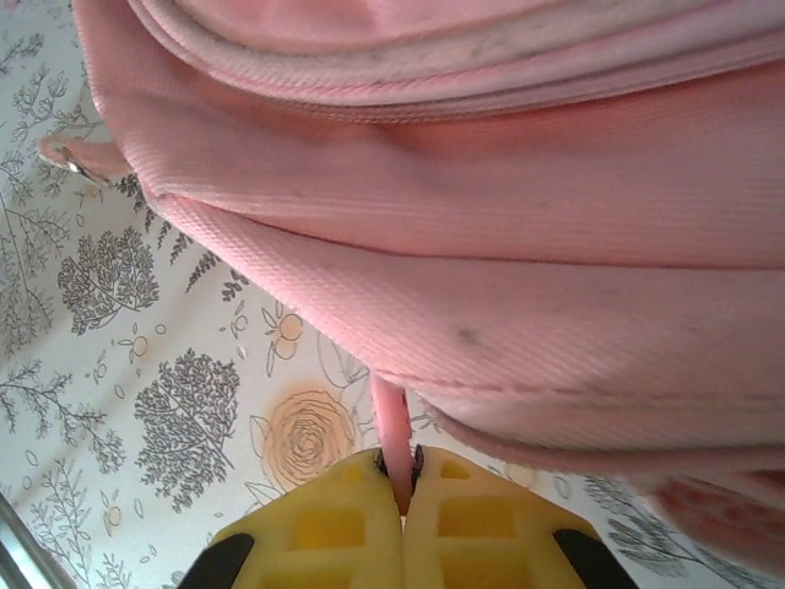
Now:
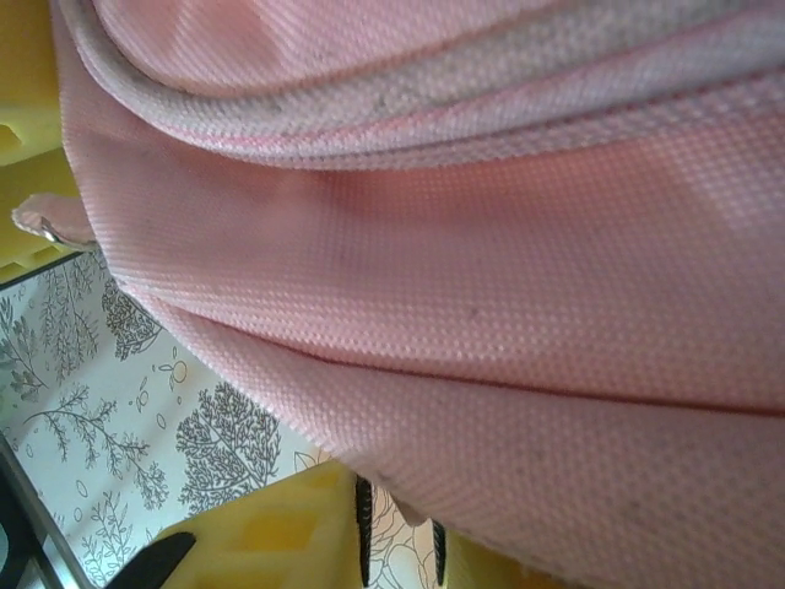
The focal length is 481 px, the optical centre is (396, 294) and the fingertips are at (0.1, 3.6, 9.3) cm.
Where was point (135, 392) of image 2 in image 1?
[92, 365]
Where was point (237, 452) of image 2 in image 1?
[195, 417]
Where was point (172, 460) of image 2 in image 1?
[130, 427]
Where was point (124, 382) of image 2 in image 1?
[80, 356]
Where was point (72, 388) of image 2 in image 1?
[23, 362]
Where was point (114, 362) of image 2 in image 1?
[70, 337]
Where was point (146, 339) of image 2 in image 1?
[105, 315]
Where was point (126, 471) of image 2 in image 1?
[81, 439]
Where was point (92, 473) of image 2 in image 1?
[43, 442]
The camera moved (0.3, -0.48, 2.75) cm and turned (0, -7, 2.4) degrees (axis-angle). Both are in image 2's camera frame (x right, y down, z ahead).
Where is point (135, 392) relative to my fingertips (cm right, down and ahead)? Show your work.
In image 1: (92, 365)
Lens distortion: small
With the camera's turn undone = (92, 365) rotated by (0, 7, -2.4) degrees = (172, 371)
Disparity in x = 172 - 135 = 37 px
Pixels from centre = 172 - 396 = -224 px
Depth = (focal length · move right - pixels from centre · move ahead) / disparity = (481 · 0.3 - (-224) · 2.75) / 37 = (144.3 - (-616)) / 37 = 760.3 / 37 = 20.5 cm
Right of the camera = (x - centre x) · depth / focal length = (135 - 396) · 20.5 / 481 = -11.1 cm
Down from the camera = (y - centre y) · depth / focal length = (392 - 294) · 20.5 / 481 = 4.2 cm
From the fingertips = (right, down, depth) - fingertips = (-11.1, 4.2, 20.5) - (0.1, 3.6, 9.3) = (-11.2, 0.6, 11.2) cm
Between the fingers? no
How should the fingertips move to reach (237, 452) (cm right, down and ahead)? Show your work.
In image 1: (195, 417)
Lens distortion: small
With the camera's turn undone = (195, 417) rotated by (0, 7, -2.4) degrees = (266, 419)
Disparity in y = 419 - 452 = -33 px
Pixels from centre = 419 - 294 = 125 px
Depth = (focal length · move down - pixels from centre · move ahead) / disparity = (481 · (-0.48) - 125 · 2.75) / (-33) = (-230.88 - 343.75) / (-33) = -574.63 / (-33) = 17.4 cm
Right of the camera = (x - centre x) · depth / focal length = (237 - 396) · 17.4 / 481 = -5.8 cm
Down from the camera = (y - centre y) · depth / focal length = (452 - 294) · 17.4 / 481 = 5.7 cm
From the fingertips = (right, down, depth) - fingertips = (-5.8, 5.7, 17.4) - (0.1, 3.6, 9.3) = (-5.9, 2.1, 8.1) cm
Between the fingers? no
